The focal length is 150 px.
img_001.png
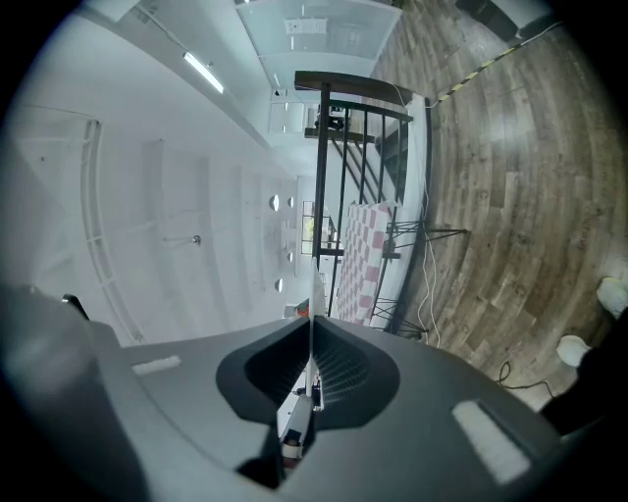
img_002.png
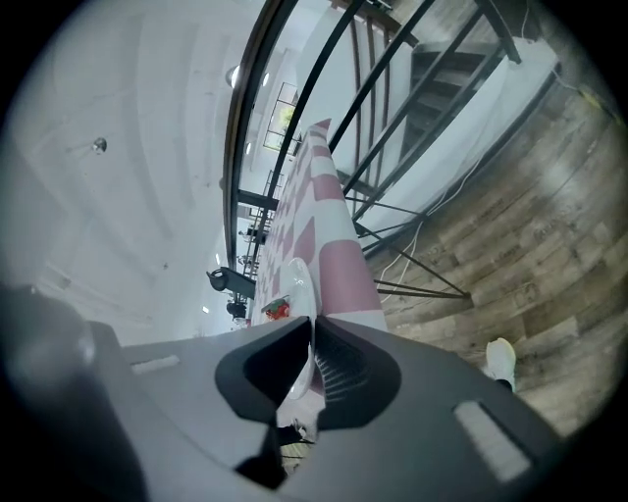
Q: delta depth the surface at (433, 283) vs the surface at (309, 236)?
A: roughly 1.5 ft
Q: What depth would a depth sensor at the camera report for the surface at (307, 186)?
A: roughly 0.9 ft
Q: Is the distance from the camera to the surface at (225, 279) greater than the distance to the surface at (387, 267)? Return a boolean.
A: true
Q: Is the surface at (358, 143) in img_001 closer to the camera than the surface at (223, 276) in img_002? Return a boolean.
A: false
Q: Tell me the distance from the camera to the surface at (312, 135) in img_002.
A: roughly 1.3 ft
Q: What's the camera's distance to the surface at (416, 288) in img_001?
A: roughly 4.5 ft
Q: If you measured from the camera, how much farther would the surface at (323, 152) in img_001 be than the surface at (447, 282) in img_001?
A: roughly 0.9 ft
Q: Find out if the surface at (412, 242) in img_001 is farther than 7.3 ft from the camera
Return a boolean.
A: false
